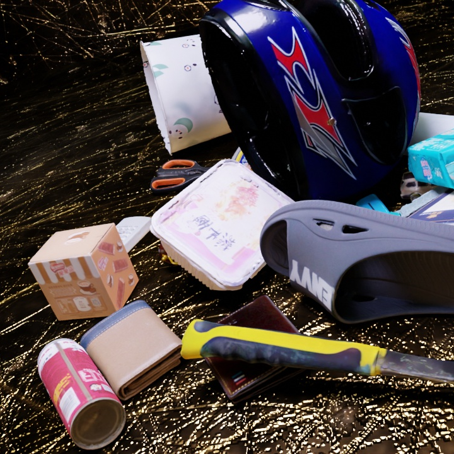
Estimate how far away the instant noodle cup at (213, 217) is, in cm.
72.5
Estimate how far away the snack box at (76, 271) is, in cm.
74.9
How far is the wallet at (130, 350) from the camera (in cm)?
63.6
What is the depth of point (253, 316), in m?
0.579
